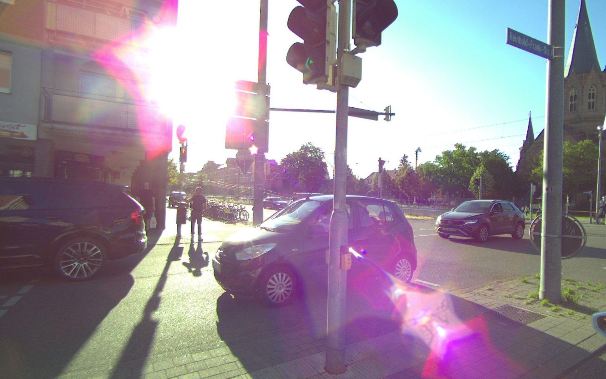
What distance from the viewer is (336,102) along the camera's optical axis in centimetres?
260

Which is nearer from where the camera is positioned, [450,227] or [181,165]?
[181,165]

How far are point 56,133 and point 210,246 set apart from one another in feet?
22.5

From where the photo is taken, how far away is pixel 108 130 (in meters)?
10.8

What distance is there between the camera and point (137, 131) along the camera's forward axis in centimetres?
1121

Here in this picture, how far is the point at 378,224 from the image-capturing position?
523 centimetres

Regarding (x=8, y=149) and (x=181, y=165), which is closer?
(x=181, y=165)

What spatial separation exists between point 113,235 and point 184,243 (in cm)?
408

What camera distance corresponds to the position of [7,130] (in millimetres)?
10076

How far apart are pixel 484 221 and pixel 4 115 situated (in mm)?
17088

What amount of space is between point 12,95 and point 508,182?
296ft

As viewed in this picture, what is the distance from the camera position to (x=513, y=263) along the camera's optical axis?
737 cm

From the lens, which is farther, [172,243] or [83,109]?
[83,109]

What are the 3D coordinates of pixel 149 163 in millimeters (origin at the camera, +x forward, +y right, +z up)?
(12623, -6333, 1104)

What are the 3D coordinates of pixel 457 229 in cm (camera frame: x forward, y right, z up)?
(1205, 591, -142)

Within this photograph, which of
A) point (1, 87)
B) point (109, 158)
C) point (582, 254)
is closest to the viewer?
point (582, 254)

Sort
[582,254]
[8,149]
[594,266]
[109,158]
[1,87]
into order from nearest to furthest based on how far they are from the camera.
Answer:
[594,266] < [582,254] < [1,87] < [8,149] < [109,158]

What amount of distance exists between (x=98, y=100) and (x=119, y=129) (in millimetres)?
1099

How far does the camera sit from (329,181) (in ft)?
8.60

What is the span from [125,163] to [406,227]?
21.3m

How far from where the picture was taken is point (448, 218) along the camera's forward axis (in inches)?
486

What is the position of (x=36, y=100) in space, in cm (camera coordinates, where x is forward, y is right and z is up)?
(1047, -906, 294)

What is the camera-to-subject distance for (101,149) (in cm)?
1358
